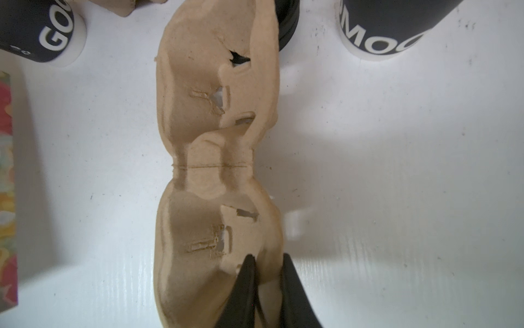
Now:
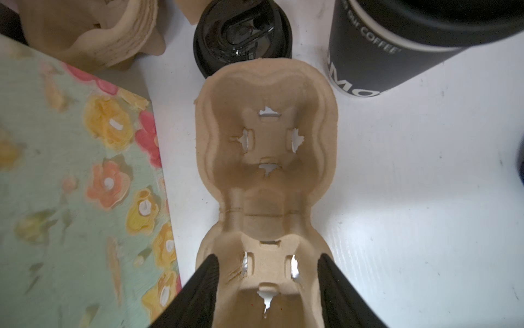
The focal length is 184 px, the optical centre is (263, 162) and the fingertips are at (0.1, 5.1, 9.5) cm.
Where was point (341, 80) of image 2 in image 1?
[353, 27]
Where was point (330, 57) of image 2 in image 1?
[342, 3]
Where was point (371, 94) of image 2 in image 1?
[387, 48]
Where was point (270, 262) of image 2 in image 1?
[246, 238]
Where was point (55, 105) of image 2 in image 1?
out of view
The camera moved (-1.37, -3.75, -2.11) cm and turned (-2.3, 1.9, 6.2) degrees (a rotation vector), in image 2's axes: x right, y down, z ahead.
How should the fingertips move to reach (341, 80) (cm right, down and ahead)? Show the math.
In image 1: (353, 27)
Lens distortion: small
Without the rotation = (353, 27) rotated by (2.3, -1.9, -6.2) degrees = (333, 8)
Shift in y = 8 - 80 = -72 px
Pixels from centre = 8 - 162 = -154 px
Depth = (focal length * move down - pixels from centre * move ahead) / shift = (184 * (-3.75) - (-154) * (-2.11)) / (-72) = (-690 - 324.94) / (-72) = -1014.94 / (-72) = 14.1 cm
Right of the camera: about 6.0 cm
Down from the camera: about -5.9 cm
From the fingertips = (right, down, depth) - fingertips = (6.0, -5.9, 14.1) - (0.1, 5.1, 9.5) = (5.9, -11.0, 4.6) cm
Would closing now pinch that exact spot? no
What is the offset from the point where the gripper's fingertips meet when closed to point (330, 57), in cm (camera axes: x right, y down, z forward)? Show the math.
In image 1: (342, 3)
Lens distortion: small
Without the rotation = (342, 3) rotated by (2.3, -1.9, -6.2) degrees = (319, -16)
Shift in y = -16 - 57 = -73 px
Pixels from centre = -16 - 162 = -178 px
Depth = (focal length * move down - pixels from centre * move ahead) / shift = (184 * (-3.75) - (-178) * (-2.11)) / (-73) = (-690 - 375.58) / (-73) = -1065.58 / (-73) = 14.6 cm
Right of the camera: about 5.3 cm
Down from the camera: about -7.7 cm
From the fingertips = (right, down, depth) - fingertips = (5.3, -7.7, 14.6) - (0.1, 5.1, 9.5) = (5.2, -12.8, 5.1) cm
Would closing now pinch that exact spot? no
